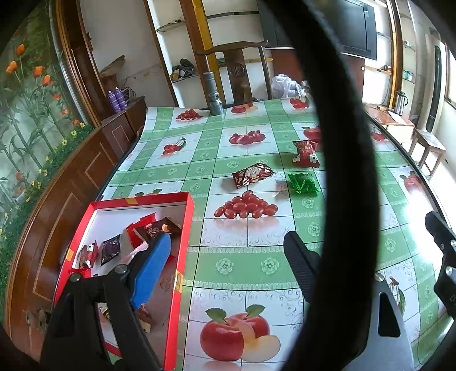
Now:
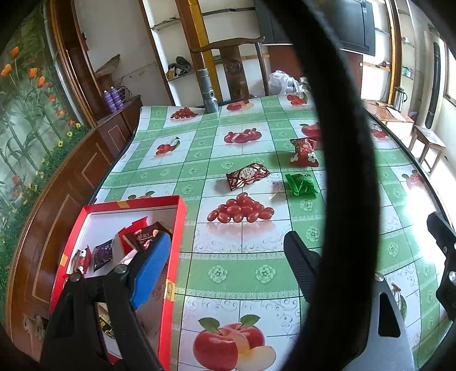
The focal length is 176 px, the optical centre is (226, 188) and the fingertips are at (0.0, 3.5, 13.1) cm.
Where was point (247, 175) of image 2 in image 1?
[252, 174]
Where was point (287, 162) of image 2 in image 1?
[290, 162]
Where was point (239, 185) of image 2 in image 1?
[244, 183]
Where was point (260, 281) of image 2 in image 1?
[264, 273]
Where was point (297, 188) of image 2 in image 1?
[299, 186]
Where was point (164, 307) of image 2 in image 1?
[173, 297]
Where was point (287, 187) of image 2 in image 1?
[290, 185]
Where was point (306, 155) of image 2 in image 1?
[308, 156]
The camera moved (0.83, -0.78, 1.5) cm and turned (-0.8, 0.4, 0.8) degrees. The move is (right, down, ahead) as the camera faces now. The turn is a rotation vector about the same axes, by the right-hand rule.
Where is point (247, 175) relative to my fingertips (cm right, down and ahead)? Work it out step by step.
In image 1: (252, 174)
Lens distortion: small
With the camera's turn undone = (252, 174) rotated by (0.8, -0.4, -0.8) degrees = (251, 171)
Disparity in x = 251 - 247 = 4 px, too small to triangulate
Depth by eye ≈ 27.2 cm
Right of the camera = (x - centre x) × depth / focal length = (247 - 226) × 27.2 / 176 = 3.2 cm
Down from the camera = (y - centre y) × depth / focal length = (175 - 188) × 27.2 / 176 = -2.0 cm
From the fingertips = (right, down, depth) - fingertips = (3.2, -2.0, 27.2) - (0.0, 3.5, 13.1) = (3.2, -5.5, 14.1) cm
Between the fingers? no
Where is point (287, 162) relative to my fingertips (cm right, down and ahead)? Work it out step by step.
In image 1: (290, 162)
Lens distortion: small
With the camera's turn undone = (290, 162) rotated by (0.8, -0.4, -0.8) degrees = (288, 159)
Disparity in y = 159 - 162 = -3 px, too small to triangulate
Depth by eye ≈ 30.8 cm
Right of the camera ≈ 11.3 cm
Down from the camera ≈ -4.8 cm
From the fingertips = (right, down, depth) - fingertips = (11.3, -4.8, 30.8) - (0.0, 3.5, 13.1) = (11.3, -8.3, 17.7) cm
Between the fingers? no
